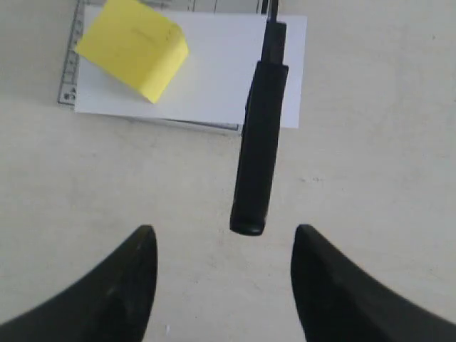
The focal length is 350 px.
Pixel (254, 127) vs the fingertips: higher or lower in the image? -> higher
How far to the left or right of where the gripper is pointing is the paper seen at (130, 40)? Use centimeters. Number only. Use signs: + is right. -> -7.1
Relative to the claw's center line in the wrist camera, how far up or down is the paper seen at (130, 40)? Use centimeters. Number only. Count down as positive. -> -6.0
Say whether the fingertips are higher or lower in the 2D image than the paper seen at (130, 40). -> lower
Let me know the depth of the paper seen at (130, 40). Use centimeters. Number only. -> 26.9
